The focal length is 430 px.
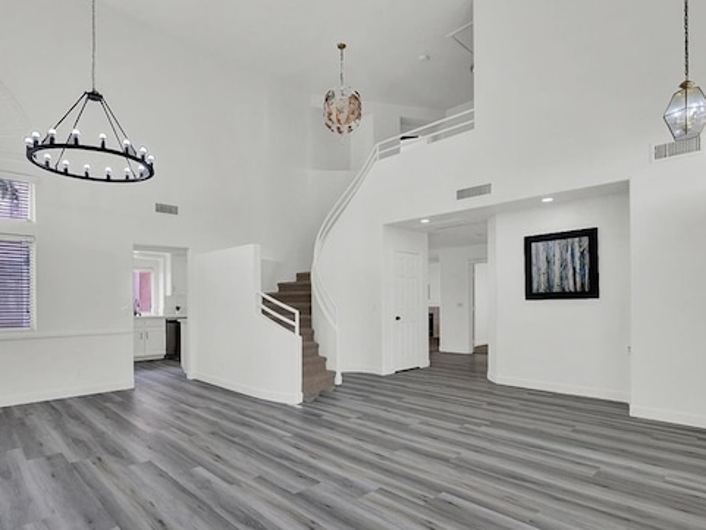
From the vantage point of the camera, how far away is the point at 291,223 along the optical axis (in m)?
9.77

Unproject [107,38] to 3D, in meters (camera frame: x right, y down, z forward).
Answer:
(-4.19, -3.85, 7.08)

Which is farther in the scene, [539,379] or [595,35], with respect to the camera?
[539,379]

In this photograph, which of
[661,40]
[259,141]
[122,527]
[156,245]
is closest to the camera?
[122,527]

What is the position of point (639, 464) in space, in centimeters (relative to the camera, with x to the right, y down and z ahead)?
(250, 175, 385)

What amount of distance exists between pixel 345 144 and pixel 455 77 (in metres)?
3.03

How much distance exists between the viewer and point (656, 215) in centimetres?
523

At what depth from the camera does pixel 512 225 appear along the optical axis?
7.30 m

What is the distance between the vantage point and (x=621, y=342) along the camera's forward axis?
6093 mm

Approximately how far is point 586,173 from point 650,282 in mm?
1563

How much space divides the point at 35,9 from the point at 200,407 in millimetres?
6520

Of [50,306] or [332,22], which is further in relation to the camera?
[332,22]

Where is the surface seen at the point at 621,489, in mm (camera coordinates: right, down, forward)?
(2048, 1721, 3351)

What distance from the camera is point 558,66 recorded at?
19.8ft

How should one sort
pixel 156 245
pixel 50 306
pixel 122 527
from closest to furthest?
pixel 122 527, pixel 50 306, pixel 156 245

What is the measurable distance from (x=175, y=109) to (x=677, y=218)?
26.1 feet

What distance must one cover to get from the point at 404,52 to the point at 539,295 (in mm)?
5616

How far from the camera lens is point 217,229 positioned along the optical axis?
27.4 feet

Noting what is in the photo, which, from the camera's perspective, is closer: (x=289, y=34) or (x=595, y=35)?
(x=595, y=35)

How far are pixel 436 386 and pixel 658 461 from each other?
3406 millimetres

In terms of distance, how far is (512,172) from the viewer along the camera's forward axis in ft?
21.0

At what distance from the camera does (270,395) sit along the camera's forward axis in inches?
243

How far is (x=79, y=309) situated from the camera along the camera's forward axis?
21.4ft
